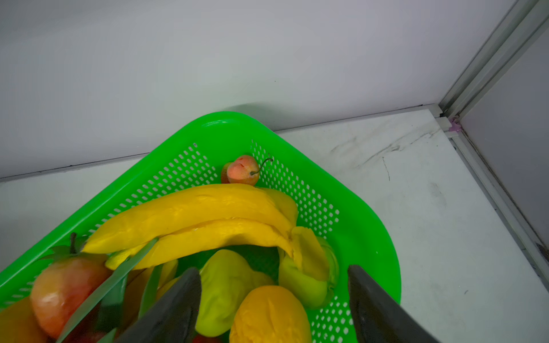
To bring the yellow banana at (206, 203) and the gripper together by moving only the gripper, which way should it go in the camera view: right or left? left
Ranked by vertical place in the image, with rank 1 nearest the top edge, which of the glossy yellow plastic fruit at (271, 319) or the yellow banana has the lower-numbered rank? the yellow banana
